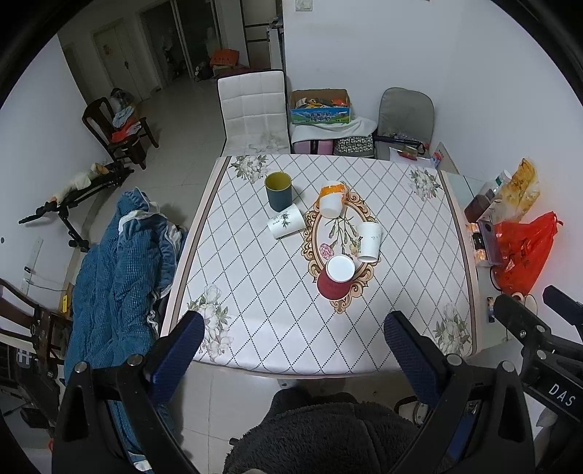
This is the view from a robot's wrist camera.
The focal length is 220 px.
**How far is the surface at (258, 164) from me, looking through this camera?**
Estimated at 72.8cm.

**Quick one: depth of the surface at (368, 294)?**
Its depth is about 51.5cm.

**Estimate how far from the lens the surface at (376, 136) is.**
Approximately 121.0cm.

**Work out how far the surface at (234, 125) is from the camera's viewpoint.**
119.4cm, roughly.

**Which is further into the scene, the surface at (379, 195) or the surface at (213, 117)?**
Probably the surface at (213, 117).

